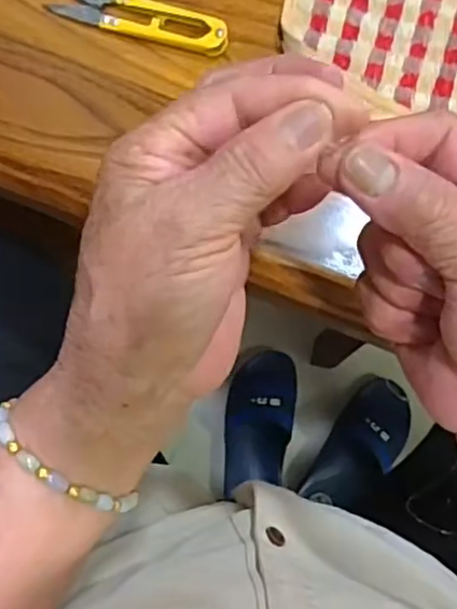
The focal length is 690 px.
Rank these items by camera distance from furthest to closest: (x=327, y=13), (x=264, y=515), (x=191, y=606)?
1. (x=327, y=13)
2. (x=264, y=515)
3. (x=191, y=606)

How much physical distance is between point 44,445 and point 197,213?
0.10m

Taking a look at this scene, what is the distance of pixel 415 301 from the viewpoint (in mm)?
258

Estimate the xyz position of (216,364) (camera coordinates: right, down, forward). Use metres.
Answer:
(-0.005, 0.022, 0.250)

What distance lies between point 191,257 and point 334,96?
6.8 centimetres

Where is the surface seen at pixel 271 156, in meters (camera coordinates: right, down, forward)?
(0.013, -0.046, 0.222)

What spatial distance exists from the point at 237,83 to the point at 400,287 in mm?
92

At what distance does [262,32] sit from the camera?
382 mm

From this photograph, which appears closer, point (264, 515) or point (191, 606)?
point (191, 606)

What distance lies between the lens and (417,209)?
0.23 meters

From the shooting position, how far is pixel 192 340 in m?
0.22

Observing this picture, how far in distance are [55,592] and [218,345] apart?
120 millimetres

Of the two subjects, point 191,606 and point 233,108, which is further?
point 191,606

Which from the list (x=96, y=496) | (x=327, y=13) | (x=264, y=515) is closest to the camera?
(x=96, y=496)

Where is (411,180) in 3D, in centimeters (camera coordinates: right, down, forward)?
(5.8, -3.9, 22.9)

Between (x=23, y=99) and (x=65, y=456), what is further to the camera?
(x=23, y=99)

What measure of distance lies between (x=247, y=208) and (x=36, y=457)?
11.0 cm

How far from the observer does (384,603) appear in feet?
1.04

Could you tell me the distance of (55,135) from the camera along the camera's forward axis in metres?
0.36

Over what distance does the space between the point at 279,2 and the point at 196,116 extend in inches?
7.38

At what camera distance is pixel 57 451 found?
0.23 meters

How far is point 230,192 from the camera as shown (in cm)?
21.7

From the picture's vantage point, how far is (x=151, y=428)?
0.25 meters
